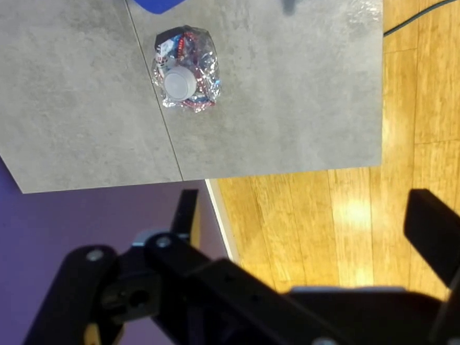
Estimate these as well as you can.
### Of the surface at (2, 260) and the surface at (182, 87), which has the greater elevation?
It's the surface at (2, 260).

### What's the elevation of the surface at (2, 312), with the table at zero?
Its height is 4.4 inches.

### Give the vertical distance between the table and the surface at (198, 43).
It's 0.7 inches up.

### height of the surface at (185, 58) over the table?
Its height is 1.1 inches.

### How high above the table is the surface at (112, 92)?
Its height is 0.0 inches.

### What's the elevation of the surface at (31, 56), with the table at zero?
It's 0.0 inches up.

